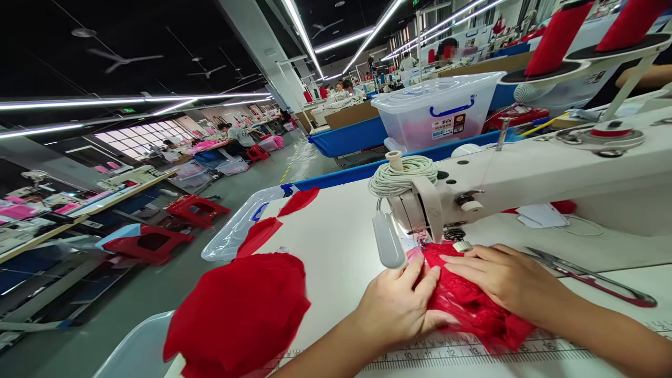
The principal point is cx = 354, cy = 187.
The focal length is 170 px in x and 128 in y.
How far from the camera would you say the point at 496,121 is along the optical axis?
5.266 ft

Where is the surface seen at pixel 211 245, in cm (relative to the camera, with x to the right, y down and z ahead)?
(-60.9, 32.9, 71.1)

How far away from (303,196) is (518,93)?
5.822 ft

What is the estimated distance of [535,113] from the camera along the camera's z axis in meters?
1.41

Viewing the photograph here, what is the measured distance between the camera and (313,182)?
0.73m

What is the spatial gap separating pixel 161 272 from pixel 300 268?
2.79 meters

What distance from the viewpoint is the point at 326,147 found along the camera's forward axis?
1590 mm

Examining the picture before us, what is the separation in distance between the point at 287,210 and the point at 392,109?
0.65m

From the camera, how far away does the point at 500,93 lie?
1915 mm

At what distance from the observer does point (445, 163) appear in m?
0.19

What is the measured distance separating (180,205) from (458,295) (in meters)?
3.31

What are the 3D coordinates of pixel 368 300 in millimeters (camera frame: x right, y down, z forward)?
(19, 206, 229)

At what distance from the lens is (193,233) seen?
2336 mm

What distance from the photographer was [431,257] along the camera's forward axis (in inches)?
11.72

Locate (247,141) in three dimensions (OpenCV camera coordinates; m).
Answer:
(-2.960, -1.709, 4.628)

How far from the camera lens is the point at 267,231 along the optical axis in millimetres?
496

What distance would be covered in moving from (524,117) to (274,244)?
2.13 m
